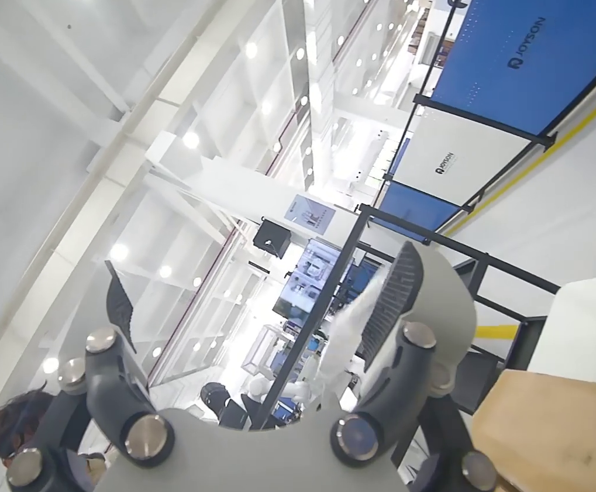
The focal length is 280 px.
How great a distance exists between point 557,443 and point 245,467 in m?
0.35

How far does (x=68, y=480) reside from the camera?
5.6 cm

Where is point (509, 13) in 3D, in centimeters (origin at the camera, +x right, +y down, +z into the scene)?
(133.0, -144.1, 169.7)

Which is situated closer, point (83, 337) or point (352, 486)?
point (352, 486)

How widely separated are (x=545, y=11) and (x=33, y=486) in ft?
8.57

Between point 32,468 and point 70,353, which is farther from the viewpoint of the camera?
point 70,353

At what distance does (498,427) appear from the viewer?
0.35m

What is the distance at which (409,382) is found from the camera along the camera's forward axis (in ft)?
0.23

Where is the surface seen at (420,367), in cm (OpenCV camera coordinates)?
(3.0, 3.0, 7.4)

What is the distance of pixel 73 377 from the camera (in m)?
0.07

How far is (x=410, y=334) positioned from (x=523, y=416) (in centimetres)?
36.6

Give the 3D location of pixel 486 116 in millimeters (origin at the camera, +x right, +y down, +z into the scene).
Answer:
(1529, -1036, 2345)

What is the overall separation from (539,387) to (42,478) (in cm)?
43.7

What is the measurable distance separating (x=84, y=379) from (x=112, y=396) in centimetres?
1.5

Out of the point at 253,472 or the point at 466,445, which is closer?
the point at 253,472

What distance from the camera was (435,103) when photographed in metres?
2.41

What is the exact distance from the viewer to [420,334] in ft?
0.26

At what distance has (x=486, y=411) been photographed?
386 mm

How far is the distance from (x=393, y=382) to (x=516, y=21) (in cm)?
256.3

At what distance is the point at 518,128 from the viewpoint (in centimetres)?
230.4

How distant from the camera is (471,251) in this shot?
2.694 ft
